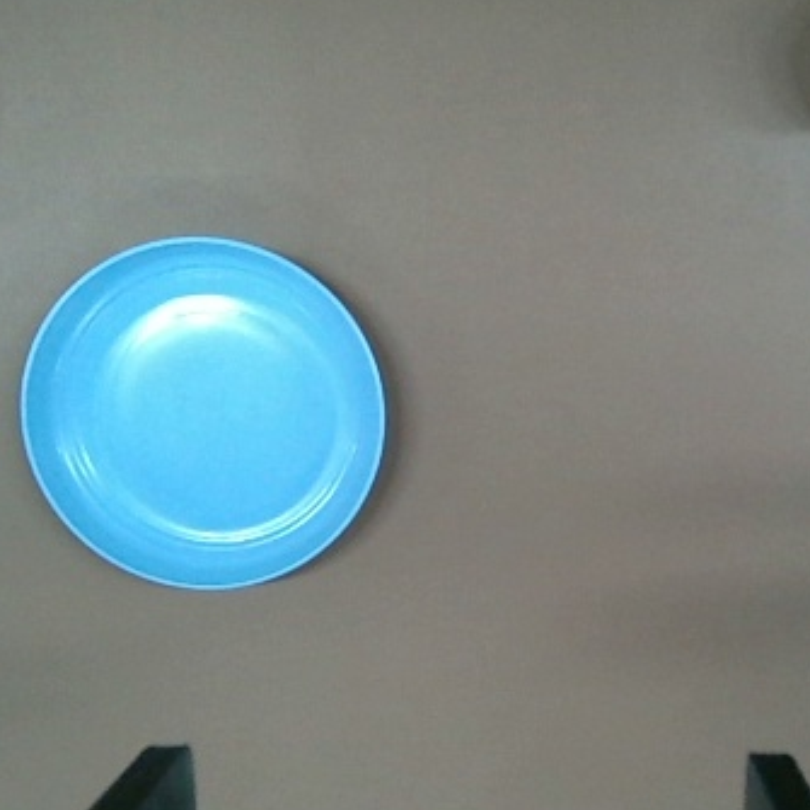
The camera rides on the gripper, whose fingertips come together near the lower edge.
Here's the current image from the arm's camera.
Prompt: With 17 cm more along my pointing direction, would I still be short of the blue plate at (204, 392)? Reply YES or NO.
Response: YES

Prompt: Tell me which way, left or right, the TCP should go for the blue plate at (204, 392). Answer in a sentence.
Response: Relative to my fingers, the blue plate at (204, 392) is on my left.

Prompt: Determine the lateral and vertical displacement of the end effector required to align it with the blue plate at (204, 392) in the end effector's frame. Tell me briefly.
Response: Move 17.8 cm left and 4.0 cm up.

